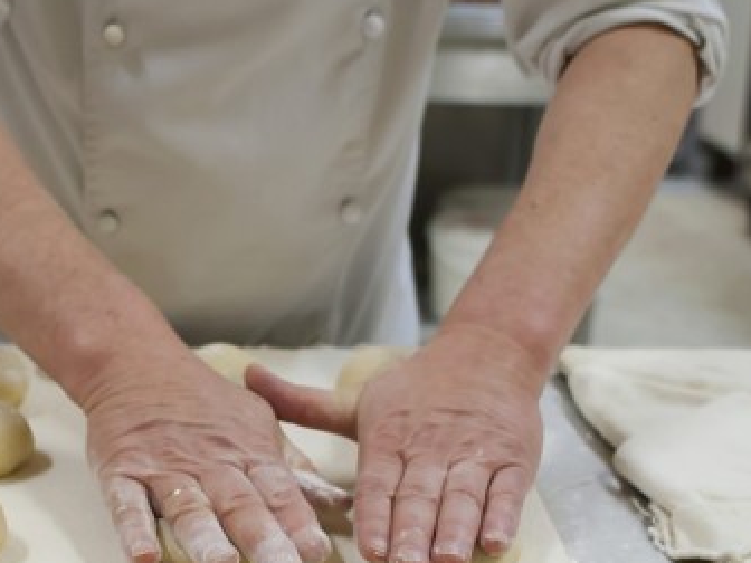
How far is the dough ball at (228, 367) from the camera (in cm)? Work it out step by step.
Edges: (194, 350), (245, 380)
Physical size: about 5.8 cm
Apparent size = sqrt((245 - 194)^2 + (380 - 350)^2) = 59 px
Focal length: about 1420 px
Depth = focal length * physical size / apparent size = 1420 * 5.8 / 59 = 139.6 cm
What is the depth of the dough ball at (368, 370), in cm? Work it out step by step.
Edges: (341, 405), (400, 348)
Physical size: about 8.1 cm
Apparent size = sqrt((400 - 341)^2 + (405 - 348)^2) = 82 px
Depth = focal length * physical size / apparent size = 1420 * 8.1 / 82 = 140.3 cm
